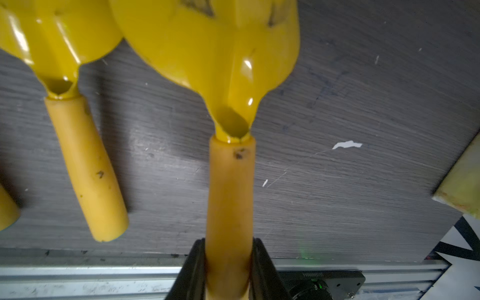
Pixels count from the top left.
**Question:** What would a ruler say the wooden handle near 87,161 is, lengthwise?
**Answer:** roughly 95 mm

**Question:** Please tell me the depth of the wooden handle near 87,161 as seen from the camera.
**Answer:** roughly 98 mm

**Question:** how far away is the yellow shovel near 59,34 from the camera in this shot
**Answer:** roughly 73 mm

